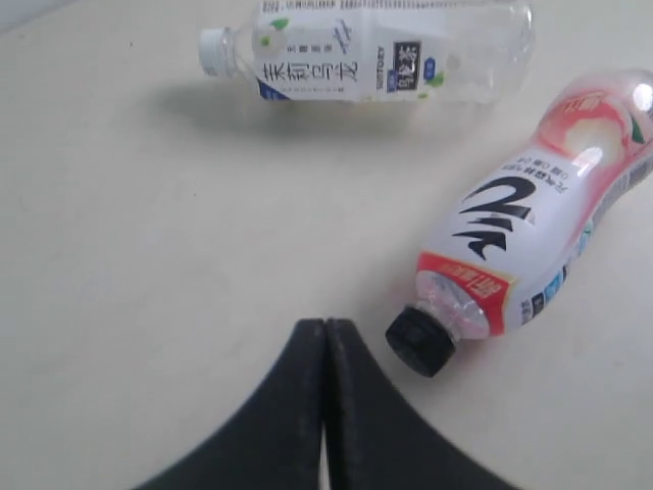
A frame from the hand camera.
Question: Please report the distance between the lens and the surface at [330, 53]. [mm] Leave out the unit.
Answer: 306

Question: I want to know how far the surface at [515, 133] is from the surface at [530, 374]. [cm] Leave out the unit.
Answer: 15.9

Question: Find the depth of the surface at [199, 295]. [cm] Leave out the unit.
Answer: 29.4

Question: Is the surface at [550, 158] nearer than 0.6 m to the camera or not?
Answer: yes

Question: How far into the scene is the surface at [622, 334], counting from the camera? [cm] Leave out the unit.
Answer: 27.3

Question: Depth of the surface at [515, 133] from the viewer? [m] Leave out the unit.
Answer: 0.339

